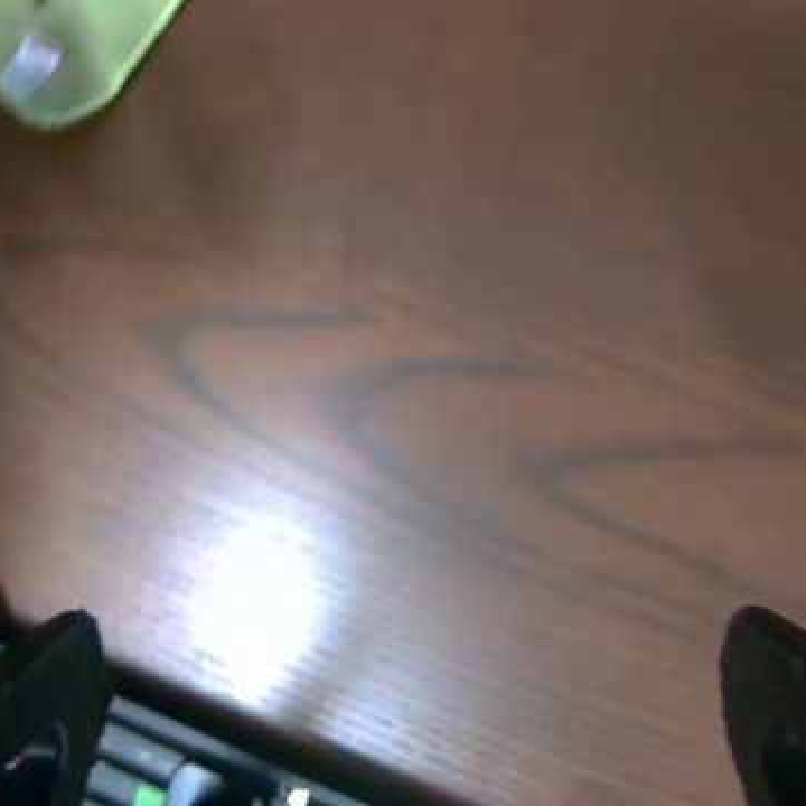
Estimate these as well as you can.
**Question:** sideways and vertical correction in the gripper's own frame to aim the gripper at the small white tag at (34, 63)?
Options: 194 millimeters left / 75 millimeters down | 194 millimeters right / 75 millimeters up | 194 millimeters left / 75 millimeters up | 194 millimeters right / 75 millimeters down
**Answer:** 194 millimeters left / 75 millimeters up

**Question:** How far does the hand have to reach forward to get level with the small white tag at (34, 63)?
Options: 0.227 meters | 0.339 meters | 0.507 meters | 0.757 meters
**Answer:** 0.339 meters

